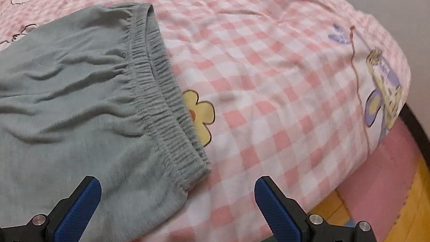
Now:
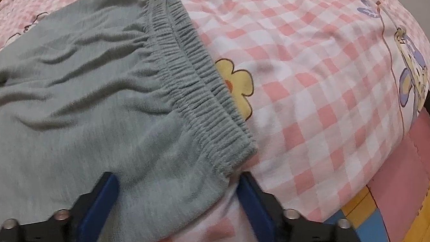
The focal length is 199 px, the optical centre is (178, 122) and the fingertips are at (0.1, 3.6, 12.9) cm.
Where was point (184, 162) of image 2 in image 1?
[151, 178]
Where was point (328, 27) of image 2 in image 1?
[294, 57]
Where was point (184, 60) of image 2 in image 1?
[157, 89]
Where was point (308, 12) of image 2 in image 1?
[277, 40]
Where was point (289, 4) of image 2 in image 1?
[261, 32]
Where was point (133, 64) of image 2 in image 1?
[113, 90]
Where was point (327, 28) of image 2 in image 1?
[292, 58]
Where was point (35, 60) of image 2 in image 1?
[24, 75]
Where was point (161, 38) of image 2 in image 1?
[138, 66]
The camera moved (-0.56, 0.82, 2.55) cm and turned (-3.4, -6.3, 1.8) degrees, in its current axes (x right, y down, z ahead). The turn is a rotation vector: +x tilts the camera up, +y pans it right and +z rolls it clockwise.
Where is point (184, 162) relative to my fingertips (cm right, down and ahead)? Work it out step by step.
Match in image 1: (151, 178)
Lens distortion: small
With the camera's turn undone = (151, 178) rotated by (3.4, 6.3, -1.8) degrees = (175, 165)
Parallax in x = 175 - 184 = -9 px, too small to triangulate
Depth ≈ 10.9 cm
Right of the camera = (x - centre x) * depth / focal length = (184 - 178) * 10.9 / 199 = 0.3 cm
Down from the camera = (y - centre y) * depth / focal length = (162 - 122) * 10.9 / 199 = 2.2 cm
From the fingertips = (right, down, depth) - fingertips = (0.3, 2.2, 10.9) - (0.1, 3.6, 12.9) = (0.2, -1.4, -2.0) cm
Between the fingers? no
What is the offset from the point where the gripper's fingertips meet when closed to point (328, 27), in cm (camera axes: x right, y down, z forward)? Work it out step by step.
Match in image 1: (294, 57)
Lens distortion: too large to triangulate
Depth ≈ 14.7 cm
Right of the camera ≈ 15.8 cm
Down from the camera ≈ -9.9 cm
From the fingertips = (right, down, depth) - fingertips = (15.8, -9.9, 14.7) - (0.1, 3.6, 12.9) = (15.7, -13.5, 1.8) cm
Between the fingers? no
